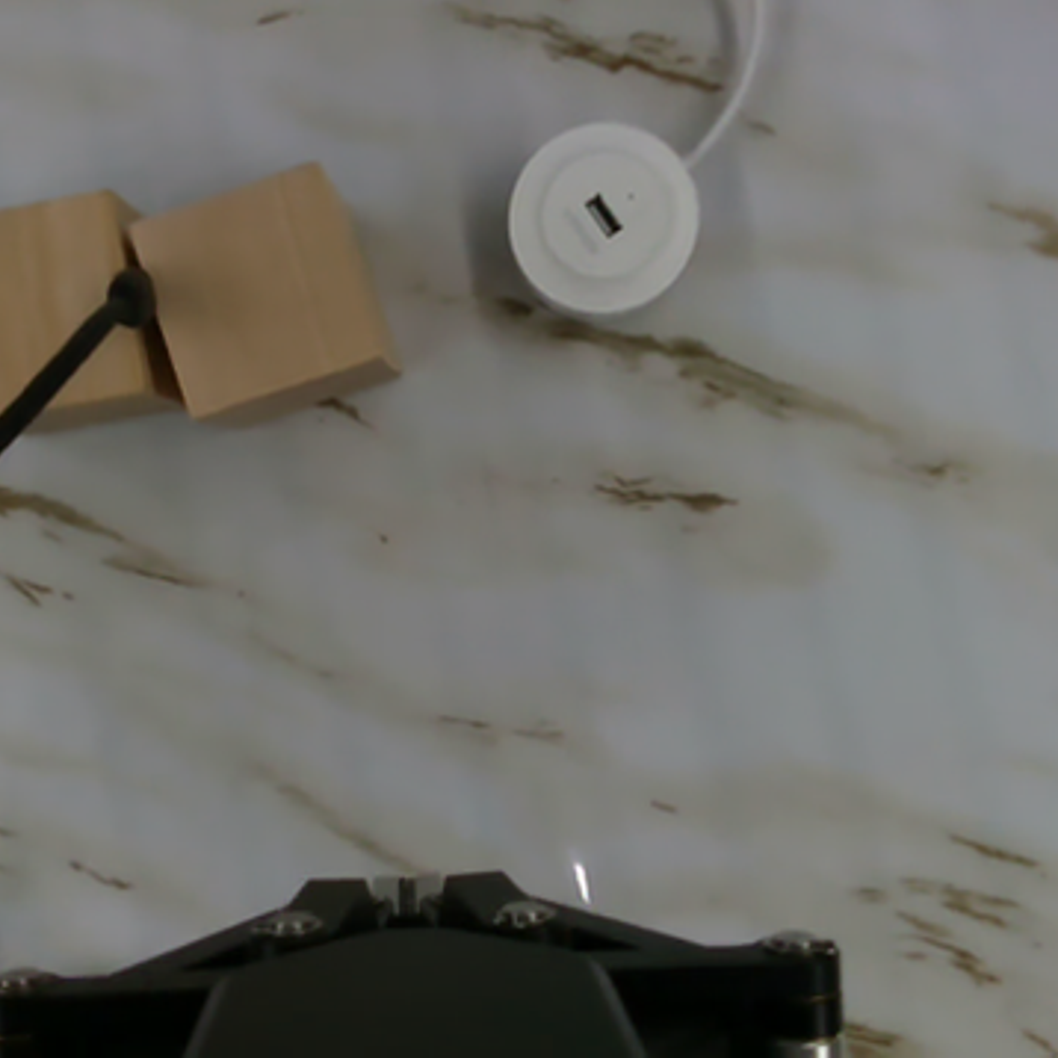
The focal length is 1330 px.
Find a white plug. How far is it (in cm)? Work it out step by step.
Pixel: (604, 205)
Edge pixels: (575, 132), (634, 309)
Apparent span = sqrt((634 - 575)**2 + (309 - 132)**2) = 187 px
Real span ~ 5.9 cm
Depth = focal length * real span / apparent span = 1330 * 5.9 / 187 = 42.0 cm
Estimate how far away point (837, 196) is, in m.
0.433
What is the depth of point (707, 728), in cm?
44.2
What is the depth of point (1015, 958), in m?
0.435
